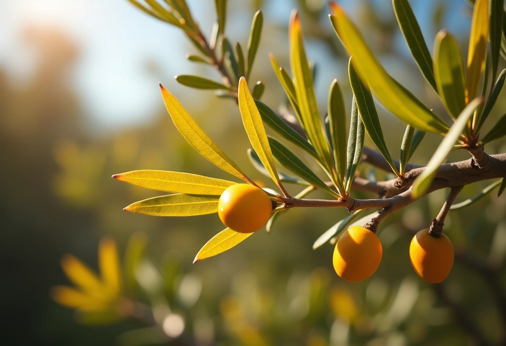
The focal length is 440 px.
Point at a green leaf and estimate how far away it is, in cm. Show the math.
Location: (307, 96)
Edges: (292, 13), (338, 187)
Size in the image = sqrt((338 - 292)^2 + (187 - 13)^2) = 180 px
Physical size ≈ 4.8 cm
Distance = focal length * physical size / size in the image = 440 * 4.8 / 180 = 11.7 cm
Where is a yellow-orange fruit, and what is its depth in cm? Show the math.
Location: (357, 254)
Edges: (348, 280), (365, 228)
Size in the image = sqrt((365 - 348)^2 + (280 - 228)^2) = 55 px
Physical size ≈ 1.6 cm
Distance = focal length * physical size / size in the image = 440 * 1.6 / 55 = 12.8 cm
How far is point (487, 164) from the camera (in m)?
0.129
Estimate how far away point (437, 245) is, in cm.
13.3
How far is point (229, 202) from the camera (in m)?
0.121
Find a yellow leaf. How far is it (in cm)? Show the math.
Location: (175, 181)
Edges: (113, 175), (234, 184)
Size in the image = sqrt((234 - 113)^2 + (184 - 175)^2) = 121 px
Physical size ≈ 3.7 cm
Distance = focal length * physical size / size in the image = 440 * 3.7 / 121 = 13.5 cm
